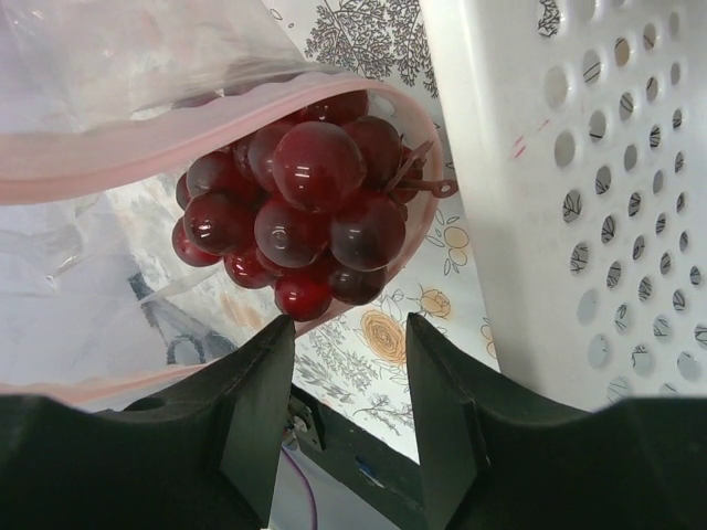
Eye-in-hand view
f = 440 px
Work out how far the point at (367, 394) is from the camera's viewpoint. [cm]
32.2 cm
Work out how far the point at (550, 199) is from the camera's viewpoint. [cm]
8.2 cm
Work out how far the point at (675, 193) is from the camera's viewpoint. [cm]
11.1 cm
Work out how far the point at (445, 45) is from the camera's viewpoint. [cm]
6.8 cm
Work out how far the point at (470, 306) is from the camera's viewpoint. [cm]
21.1 cm
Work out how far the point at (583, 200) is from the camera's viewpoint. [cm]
8.9 cm
